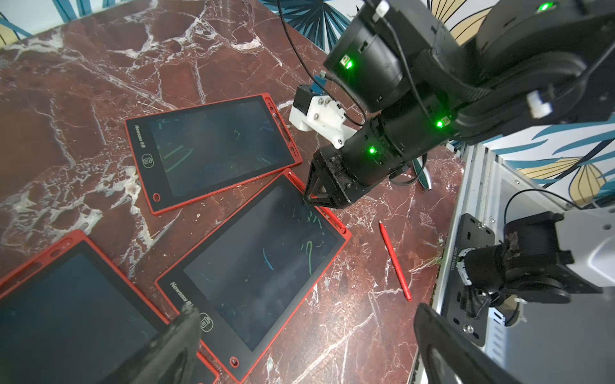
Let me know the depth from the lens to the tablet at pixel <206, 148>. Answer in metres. Depth: 0.324 metres.
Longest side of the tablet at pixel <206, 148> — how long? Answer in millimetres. About 224 millimetres.
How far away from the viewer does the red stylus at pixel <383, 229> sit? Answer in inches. The red stylus at pixel <383, 229> sits about 14.0 inches away.
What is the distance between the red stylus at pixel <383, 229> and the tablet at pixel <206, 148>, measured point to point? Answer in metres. They're about 0.304 metres apart.
